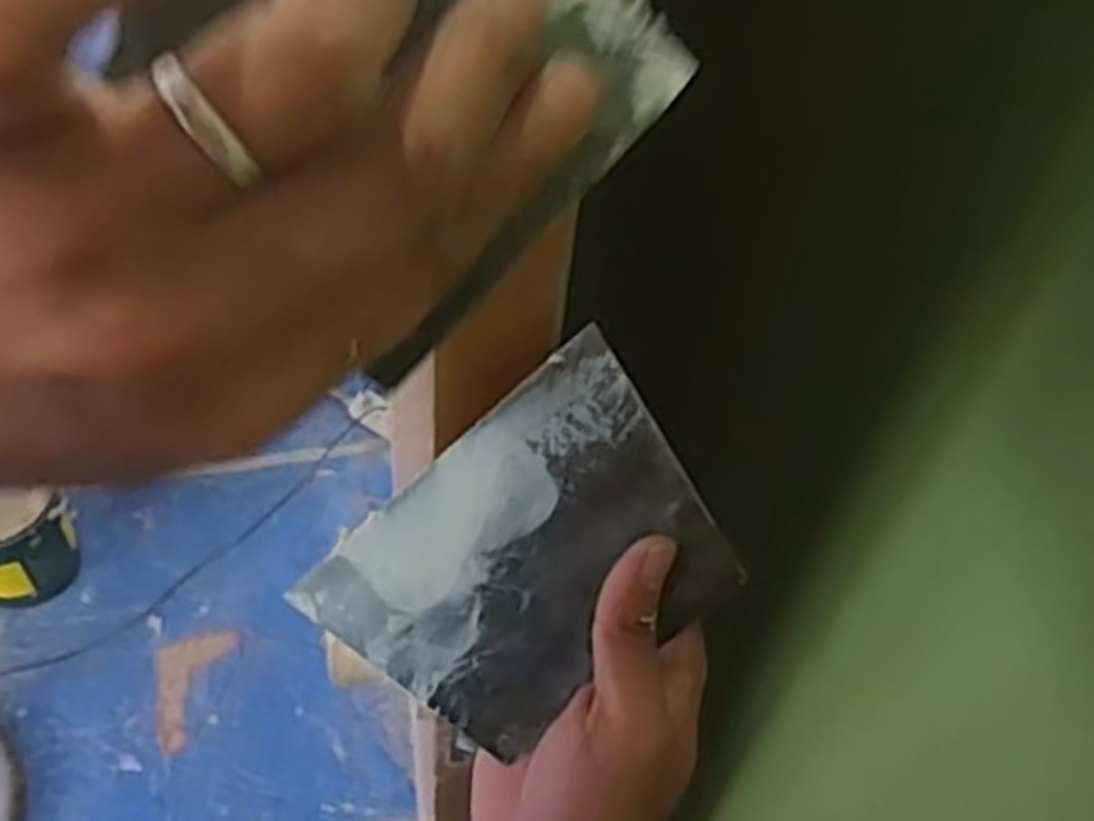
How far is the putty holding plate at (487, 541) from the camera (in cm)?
36.9
